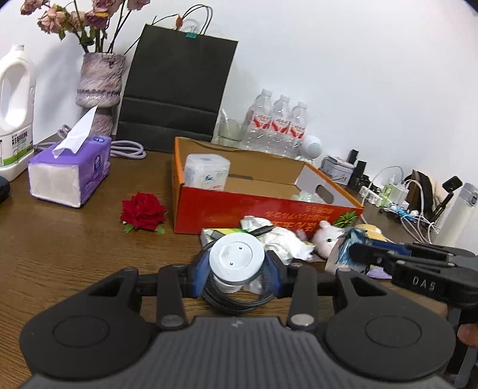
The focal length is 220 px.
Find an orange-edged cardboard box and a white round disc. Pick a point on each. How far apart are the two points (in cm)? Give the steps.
Orange-edged cardboard box: pixel (261, 182), depth ≈ 53.1 cm
White round disc: pixel (236, 257), depth ≈ 14.7 cm
Offset across the image ≈ 9.8 cm
Depth offset = 53.1 − 14.7 = 38.4 cm
Distance = √(offset across the image² + depth offset²) = √(9.8² + 38.4²) = 39.6 cm
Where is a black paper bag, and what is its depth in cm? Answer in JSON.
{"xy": [178, 74], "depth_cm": 47.5}
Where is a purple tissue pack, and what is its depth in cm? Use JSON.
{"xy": [65, 180], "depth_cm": 23.2}
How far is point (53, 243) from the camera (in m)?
0.191
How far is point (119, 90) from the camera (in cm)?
48.8
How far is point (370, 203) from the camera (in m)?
0.679
